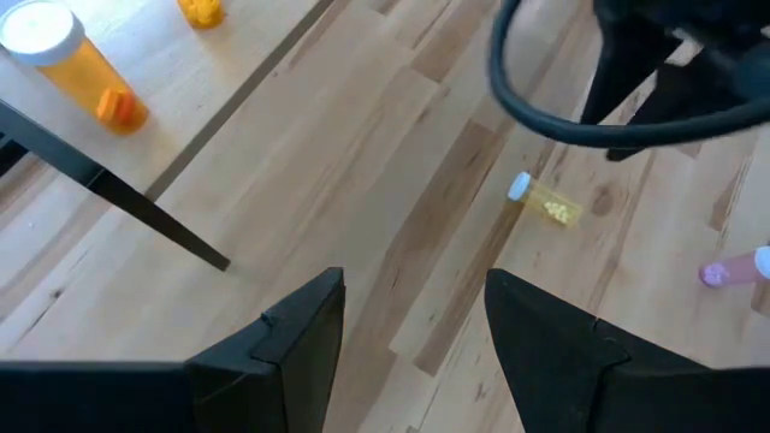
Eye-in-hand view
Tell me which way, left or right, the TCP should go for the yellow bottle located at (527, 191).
Right
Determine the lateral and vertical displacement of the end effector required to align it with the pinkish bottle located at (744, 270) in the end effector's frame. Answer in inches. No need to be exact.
11 inches to the right and 4 inches down
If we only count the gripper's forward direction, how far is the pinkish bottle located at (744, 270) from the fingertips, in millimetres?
~191 millimetres
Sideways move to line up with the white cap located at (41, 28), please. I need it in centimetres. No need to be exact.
14 centimetres to the left
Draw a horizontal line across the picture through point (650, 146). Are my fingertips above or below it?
Below
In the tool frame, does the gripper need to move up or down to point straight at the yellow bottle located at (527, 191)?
Down
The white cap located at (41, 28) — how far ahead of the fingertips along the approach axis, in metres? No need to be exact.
~0.07 metres
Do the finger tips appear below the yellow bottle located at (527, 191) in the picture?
Yes
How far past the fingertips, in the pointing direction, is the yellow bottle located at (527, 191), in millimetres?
~262 millimetres
